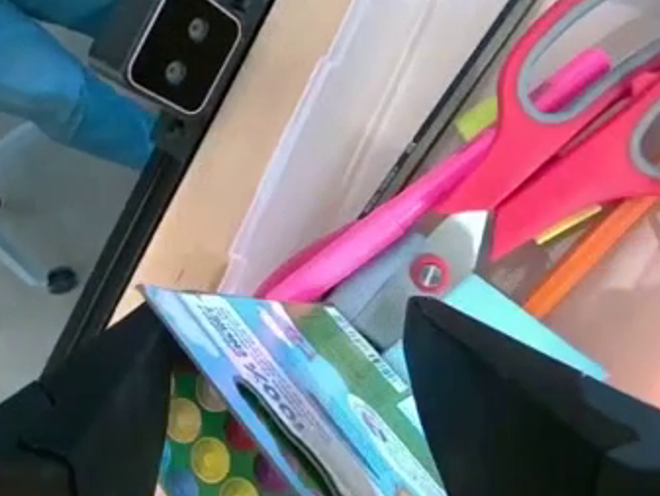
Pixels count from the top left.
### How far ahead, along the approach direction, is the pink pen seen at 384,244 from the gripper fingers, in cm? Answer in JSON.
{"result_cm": 8}

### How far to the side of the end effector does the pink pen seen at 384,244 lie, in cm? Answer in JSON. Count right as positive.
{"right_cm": 3}

